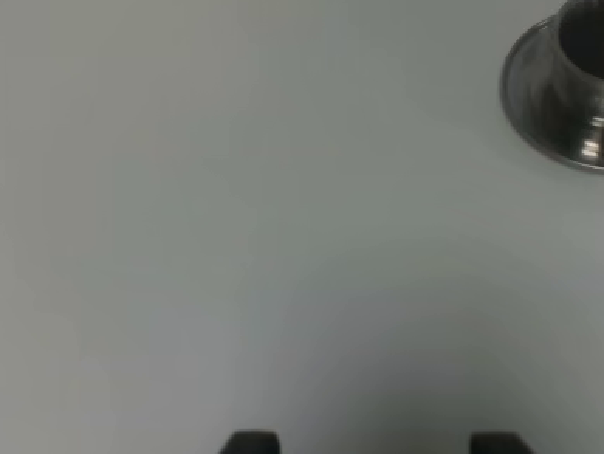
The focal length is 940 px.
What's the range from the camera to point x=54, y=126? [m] About 0.448 meters.
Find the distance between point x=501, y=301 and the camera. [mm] About 386 millimeters.
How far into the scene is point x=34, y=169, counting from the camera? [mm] About 435 millimeters.
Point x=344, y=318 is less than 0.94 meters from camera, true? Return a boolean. True
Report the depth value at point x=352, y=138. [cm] About 43.6 centimeters.
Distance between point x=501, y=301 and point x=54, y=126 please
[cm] About 22.1 centimeters.
